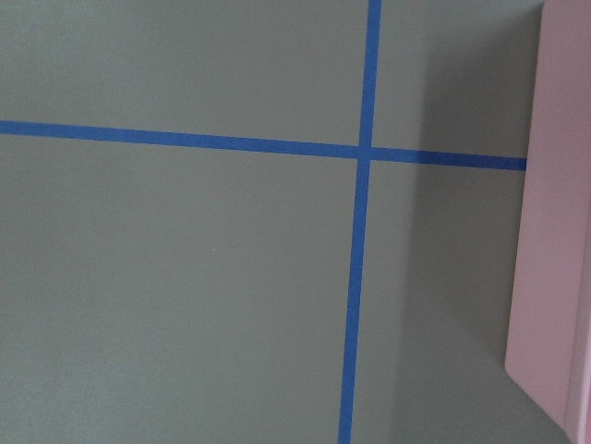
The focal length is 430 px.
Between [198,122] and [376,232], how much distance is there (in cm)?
16.0

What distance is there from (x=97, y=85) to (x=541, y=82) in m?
0.332

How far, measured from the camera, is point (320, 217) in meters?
0.332

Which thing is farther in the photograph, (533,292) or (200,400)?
(200,400)

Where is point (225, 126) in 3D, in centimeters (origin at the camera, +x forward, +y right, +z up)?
(32.6, -5.3, 7.4)

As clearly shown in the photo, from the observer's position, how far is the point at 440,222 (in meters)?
0.335

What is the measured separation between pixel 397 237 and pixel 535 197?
10.3 centimetres

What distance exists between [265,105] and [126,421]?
0.873 ft

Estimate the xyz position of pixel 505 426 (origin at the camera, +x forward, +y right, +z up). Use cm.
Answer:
(34.5, 16.9, -16.3)

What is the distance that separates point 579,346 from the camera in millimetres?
247

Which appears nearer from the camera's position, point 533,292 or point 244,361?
point 533,292

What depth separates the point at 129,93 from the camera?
1.056ft

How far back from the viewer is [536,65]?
0.331 metres

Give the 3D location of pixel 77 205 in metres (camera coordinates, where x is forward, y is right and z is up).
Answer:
(0.324, -0.165, 0.014)

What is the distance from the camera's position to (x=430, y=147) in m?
0.332

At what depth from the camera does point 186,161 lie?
1.069ft

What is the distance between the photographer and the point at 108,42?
319mm

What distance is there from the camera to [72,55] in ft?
1.046

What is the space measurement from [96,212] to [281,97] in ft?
0.540

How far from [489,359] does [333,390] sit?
0.127 m
